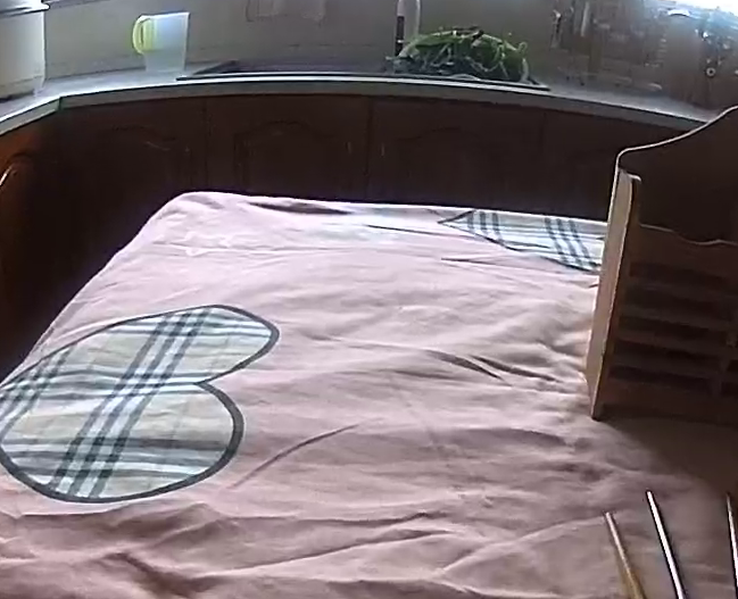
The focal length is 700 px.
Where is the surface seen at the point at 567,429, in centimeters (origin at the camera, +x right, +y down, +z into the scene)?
(10.7, 6.8, 36.5)

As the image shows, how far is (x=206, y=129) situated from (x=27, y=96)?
1.694ft

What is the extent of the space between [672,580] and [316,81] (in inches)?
51.73

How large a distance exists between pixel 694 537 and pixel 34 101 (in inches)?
62.27

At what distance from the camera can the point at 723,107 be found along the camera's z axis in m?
1.709

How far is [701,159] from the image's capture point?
0.372 meters

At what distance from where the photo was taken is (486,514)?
0.302m

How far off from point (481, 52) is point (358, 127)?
1.256 feet

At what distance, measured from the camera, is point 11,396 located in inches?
15.30

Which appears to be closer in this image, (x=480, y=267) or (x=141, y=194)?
(x=480, y=267)

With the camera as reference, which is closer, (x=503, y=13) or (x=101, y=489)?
(x=101, y=489)

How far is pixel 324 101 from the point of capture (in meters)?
1.435

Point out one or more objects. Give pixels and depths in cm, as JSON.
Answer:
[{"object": "pink tablecloth", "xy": [326, 527], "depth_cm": 28.7}, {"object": "wooden utensil holder", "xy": [730, 312], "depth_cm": 34.3}]

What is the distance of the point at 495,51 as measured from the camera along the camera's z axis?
159.1cm

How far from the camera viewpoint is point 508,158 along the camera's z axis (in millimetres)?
1453

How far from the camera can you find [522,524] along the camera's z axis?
0.296 meters

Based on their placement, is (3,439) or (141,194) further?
(141,194)

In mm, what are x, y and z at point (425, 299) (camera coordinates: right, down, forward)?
(41, 0, 511)
